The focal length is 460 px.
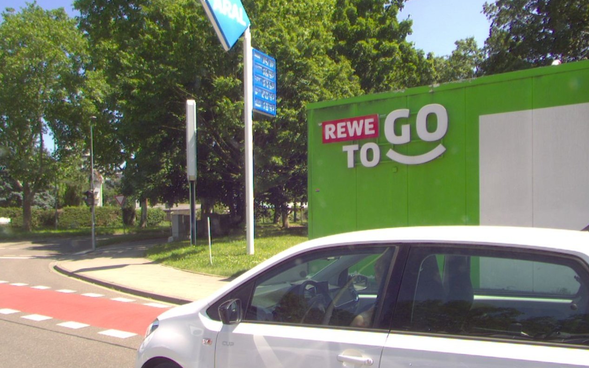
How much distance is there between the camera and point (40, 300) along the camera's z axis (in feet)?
28.0

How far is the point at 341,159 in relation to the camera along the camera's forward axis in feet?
32.7

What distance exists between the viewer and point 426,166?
9.01 metres

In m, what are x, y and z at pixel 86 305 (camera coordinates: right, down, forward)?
(-3.76, 2.12, 8.06)

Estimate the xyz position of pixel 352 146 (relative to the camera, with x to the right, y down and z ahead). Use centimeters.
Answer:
(123, -74, 972)

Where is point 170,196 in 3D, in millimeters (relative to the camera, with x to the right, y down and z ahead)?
(-7230, 738, 26500)

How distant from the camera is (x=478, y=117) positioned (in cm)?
857

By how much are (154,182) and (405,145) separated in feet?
52.2

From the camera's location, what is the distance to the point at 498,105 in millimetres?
8403

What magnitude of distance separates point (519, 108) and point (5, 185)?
60226 millimetres

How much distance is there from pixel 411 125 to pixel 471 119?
1.09m

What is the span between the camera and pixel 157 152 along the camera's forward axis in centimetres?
2218

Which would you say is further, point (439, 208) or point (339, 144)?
point (339, 144)

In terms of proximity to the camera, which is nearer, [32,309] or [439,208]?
[32,309]

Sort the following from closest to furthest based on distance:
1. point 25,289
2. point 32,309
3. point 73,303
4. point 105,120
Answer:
point 32,309
point 73,303
point 25,289
point 105,120

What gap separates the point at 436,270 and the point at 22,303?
844 centimetres

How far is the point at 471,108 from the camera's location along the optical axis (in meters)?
8.64

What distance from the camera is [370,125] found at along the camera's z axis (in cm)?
952

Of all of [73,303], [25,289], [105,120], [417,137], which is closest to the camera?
[73,303]

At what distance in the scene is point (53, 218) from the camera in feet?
187

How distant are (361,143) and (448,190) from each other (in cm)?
202

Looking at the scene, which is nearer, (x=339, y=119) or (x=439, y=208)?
(x=439, y=208)

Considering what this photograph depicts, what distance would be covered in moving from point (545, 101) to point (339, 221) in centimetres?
439
